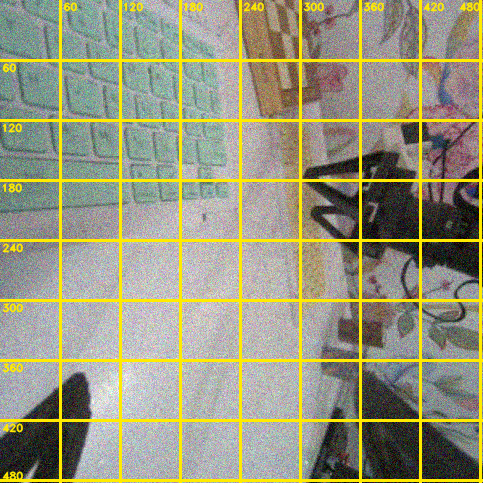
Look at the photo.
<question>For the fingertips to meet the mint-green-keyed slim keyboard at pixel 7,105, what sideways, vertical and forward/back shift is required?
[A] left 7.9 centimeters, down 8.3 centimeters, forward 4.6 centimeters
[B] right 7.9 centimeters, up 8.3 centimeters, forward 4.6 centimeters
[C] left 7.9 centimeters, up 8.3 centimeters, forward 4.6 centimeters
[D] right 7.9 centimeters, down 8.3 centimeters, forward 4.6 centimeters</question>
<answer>C</answer>
